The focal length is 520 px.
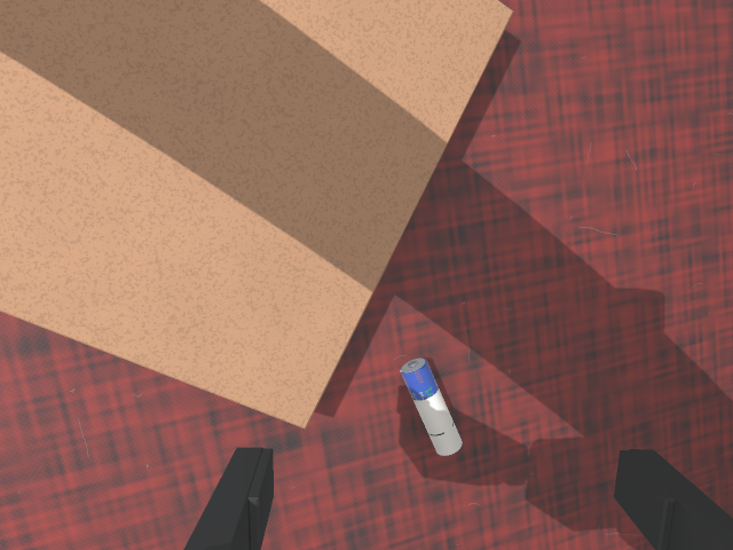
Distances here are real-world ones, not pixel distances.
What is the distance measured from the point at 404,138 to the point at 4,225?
0.158 m

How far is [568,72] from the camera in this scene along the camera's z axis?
0.886 ft

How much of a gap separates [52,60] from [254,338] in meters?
0.127

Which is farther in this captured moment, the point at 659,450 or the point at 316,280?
the point at 659,450

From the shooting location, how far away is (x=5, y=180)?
0.620ft

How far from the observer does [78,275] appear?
0.653 ft

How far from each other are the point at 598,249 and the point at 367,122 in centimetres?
15.3

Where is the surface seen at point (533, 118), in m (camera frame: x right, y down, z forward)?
(0.085, -0.080, 0.268)

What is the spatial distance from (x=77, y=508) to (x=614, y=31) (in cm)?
35.1

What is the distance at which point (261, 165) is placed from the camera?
21.1cm

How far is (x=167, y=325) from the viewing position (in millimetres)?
210

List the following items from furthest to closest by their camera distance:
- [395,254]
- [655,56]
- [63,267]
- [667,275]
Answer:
[667,275] → [655,56] → [395,254] → [63,267]

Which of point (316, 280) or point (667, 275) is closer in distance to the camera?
point (316, 280)

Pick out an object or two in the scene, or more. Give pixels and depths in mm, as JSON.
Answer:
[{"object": "battery", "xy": [431, 406], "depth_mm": 258}, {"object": "box", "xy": [222, 174], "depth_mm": 208}]

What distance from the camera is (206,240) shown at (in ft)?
0.687

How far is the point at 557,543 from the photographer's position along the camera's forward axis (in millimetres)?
307

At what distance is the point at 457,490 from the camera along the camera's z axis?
28.5 cm

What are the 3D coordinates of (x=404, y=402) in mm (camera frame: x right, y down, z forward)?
(20, 66, 270)
